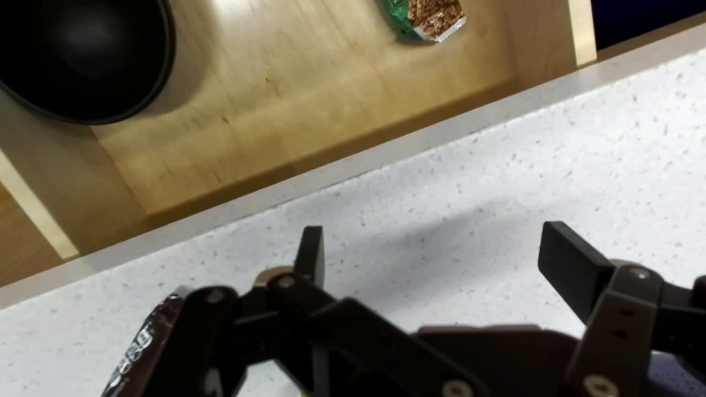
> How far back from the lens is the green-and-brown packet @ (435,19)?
29.7 cm.
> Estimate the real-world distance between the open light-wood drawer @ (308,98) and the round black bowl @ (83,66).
16.4 cm.
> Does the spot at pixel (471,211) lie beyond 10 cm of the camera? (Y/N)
Y.
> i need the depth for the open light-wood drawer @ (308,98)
32.9 cm.
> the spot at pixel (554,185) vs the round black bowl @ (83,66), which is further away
The round black bowl @ (83,66).
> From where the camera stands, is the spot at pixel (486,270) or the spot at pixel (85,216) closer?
The spot at pixel (486,270).
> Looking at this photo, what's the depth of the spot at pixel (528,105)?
19.8 cm.
